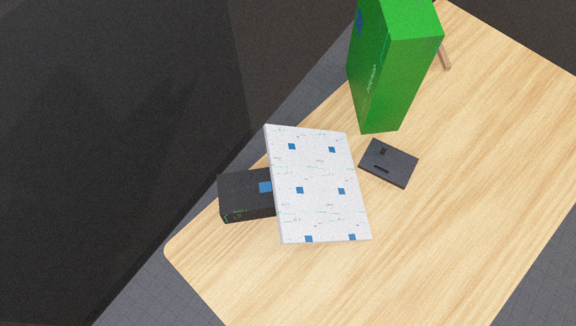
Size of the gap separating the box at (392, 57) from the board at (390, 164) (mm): 10
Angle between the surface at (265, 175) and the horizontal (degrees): 0
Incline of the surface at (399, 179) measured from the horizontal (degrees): 1
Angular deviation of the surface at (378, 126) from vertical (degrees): 0
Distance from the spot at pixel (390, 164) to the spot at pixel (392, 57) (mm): 169
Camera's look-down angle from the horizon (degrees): 65
